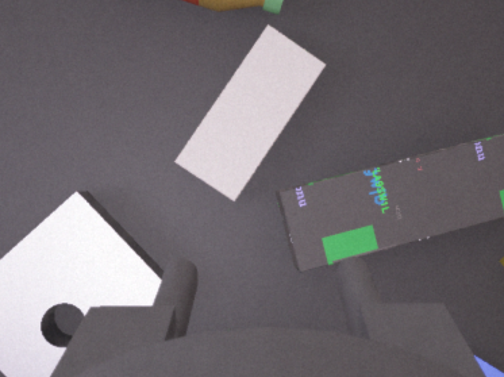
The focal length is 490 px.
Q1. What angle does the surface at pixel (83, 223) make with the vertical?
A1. 90°

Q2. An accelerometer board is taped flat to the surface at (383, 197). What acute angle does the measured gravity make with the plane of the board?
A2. 90°

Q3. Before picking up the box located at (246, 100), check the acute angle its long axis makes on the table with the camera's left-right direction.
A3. 56°

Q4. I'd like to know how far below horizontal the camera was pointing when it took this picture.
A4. 87°

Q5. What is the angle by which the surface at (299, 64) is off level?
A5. 0°

